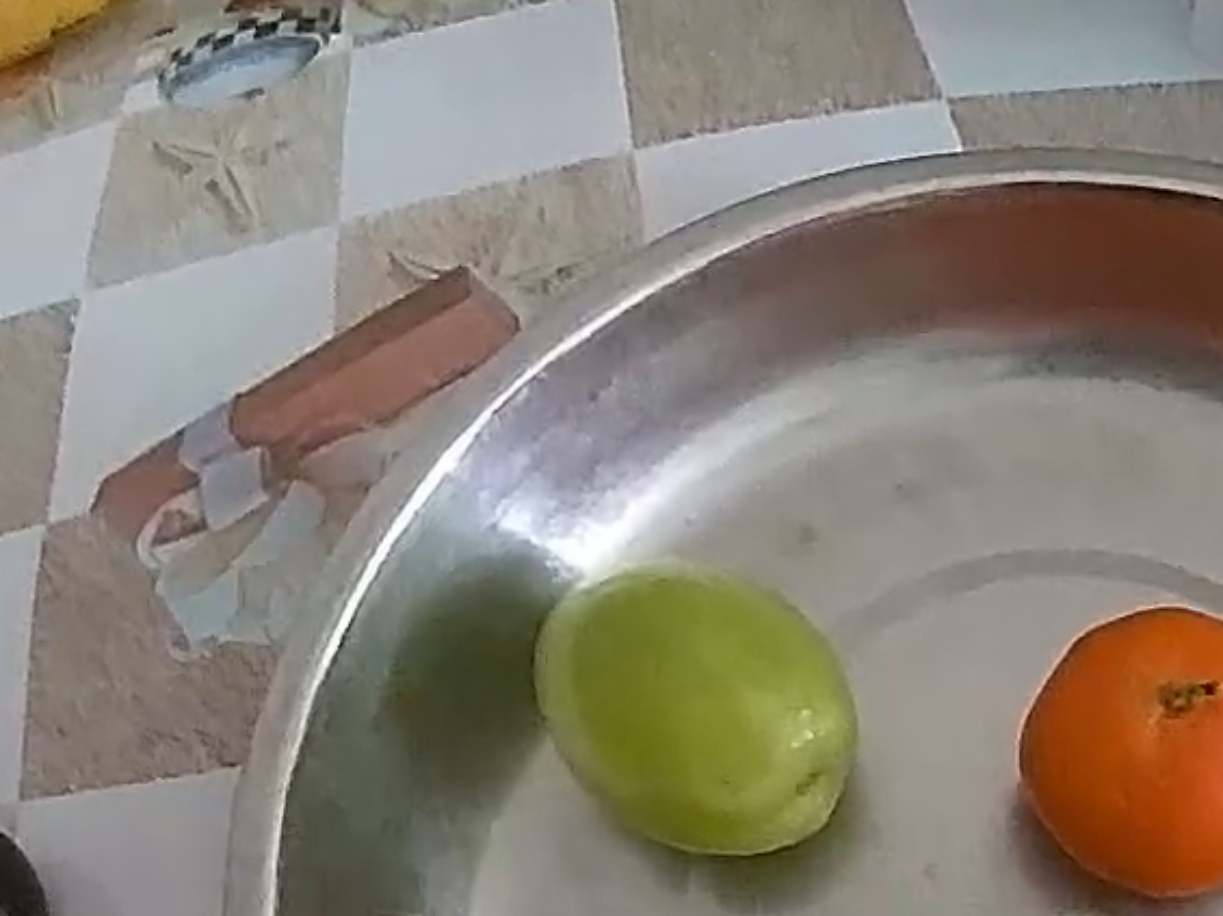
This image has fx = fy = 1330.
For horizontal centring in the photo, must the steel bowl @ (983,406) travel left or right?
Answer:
left
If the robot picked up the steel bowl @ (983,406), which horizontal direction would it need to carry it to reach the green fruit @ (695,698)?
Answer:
left
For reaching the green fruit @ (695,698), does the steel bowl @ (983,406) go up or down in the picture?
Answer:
down
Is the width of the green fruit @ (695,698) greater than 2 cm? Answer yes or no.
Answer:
yes
